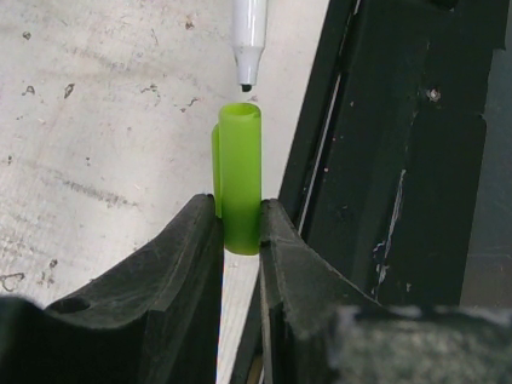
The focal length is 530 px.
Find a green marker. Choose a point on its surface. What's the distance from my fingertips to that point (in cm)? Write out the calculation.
Where the fingertips would meet: at (238, 207), depth ≈ 14.9 cm
Green marker: at (239, 126), depth ≈ 13.1 cm
Forward = object depth - fingertip depth = 13.1 - 14.9 = -1.8 cm
Right of the fingertips ≈ 0.1 cm
Down from the fingertips ≈ -2.2 cm
Straight-line distance = √(forward² + right² + down²) = √((-1.8)² + 0.1² + (-2.2)²) = 2.8 cm
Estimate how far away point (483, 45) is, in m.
0.456
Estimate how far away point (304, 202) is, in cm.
37.7
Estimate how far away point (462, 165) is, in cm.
42.3
